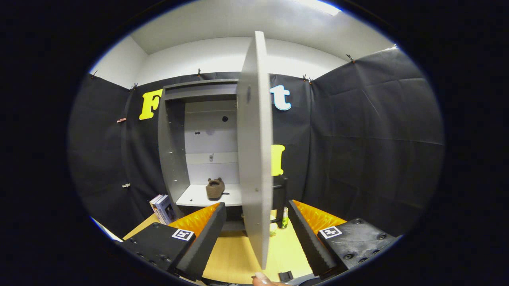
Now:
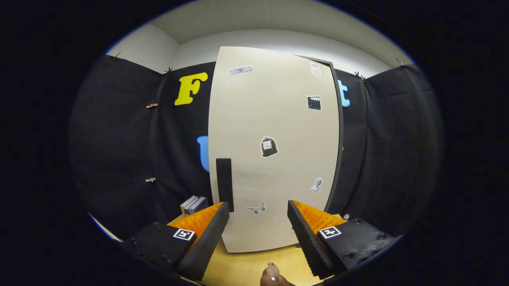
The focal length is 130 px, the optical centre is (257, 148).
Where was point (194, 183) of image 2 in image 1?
[160, 185]
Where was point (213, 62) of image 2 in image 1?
[171, 79]
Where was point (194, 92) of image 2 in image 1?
[154, 107]
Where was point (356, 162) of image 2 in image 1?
[301, 159]
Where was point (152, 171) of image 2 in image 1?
[126, 178]
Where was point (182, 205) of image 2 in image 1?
[151, 202]
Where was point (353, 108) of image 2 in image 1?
[295, 110]
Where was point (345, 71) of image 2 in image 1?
[291, 75]
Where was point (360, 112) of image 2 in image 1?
[304, 113]
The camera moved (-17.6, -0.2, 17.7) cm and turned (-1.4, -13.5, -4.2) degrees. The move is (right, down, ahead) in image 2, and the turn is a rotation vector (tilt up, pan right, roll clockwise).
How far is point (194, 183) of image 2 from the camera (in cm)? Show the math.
In image 1: (160, 185)
Lens distortion: too large to triangulate
Depth ≈ 81.5 cm
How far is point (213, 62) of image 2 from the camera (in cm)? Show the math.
In image 1: (171, 79)
Lens distortion: too large to triangulate
Depth ≈ 75.5 cm
